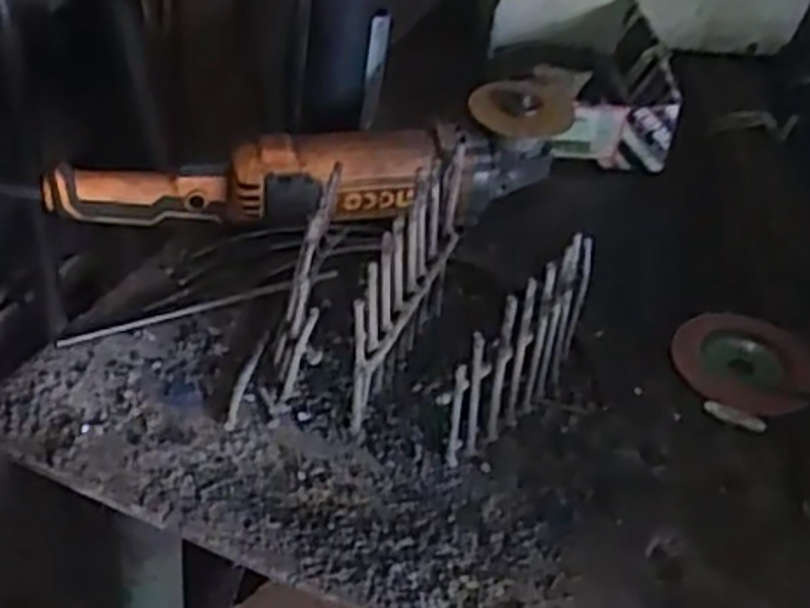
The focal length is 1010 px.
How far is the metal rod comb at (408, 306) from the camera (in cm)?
61.0
